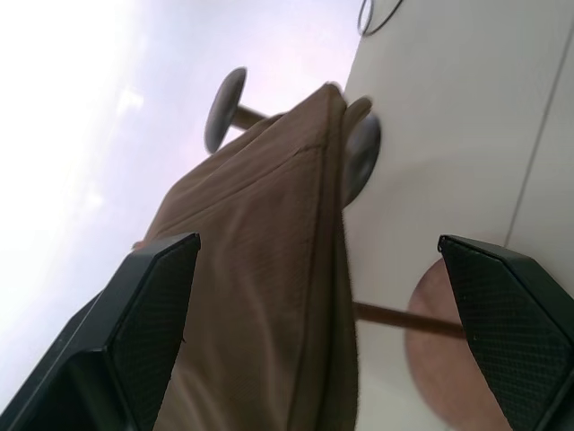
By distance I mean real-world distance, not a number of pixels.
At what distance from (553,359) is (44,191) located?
2.017ft

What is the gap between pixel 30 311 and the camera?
54.3 centimetres

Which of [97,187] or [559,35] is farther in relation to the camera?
[97,187]

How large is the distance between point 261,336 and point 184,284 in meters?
0.031

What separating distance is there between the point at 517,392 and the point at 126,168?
589mm

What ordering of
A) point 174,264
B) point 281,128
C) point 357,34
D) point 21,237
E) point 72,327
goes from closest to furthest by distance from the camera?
point 72,327
point 174,264
point 281,128
point 21,237
point 357,34

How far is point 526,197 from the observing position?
0.262 meters

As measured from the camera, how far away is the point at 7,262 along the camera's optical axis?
0.519m

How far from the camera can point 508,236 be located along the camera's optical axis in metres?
0.265

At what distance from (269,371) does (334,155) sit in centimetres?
6.8

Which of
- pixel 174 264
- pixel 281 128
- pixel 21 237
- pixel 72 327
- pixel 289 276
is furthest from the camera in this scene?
pixel 21 237

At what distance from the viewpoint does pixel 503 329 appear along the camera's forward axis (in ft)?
0.245

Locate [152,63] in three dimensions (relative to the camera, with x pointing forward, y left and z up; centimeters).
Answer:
(54.6, 20.9, 23.9)

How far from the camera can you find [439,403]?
273 mm

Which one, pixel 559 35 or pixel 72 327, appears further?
pixel 559 35

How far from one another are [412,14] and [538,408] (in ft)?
1.755

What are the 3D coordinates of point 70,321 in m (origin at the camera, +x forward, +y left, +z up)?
(0.063, 0.039, -0.019)

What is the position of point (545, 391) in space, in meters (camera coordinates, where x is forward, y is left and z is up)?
(0.062, -0.046, -0.031)

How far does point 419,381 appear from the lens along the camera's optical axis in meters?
0.293

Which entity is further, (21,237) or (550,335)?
(21,237)

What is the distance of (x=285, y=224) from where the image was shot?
0.372 ft

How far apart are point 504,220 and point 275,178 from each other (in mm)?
229

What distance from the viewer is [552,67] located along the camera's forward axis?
10.65 inches
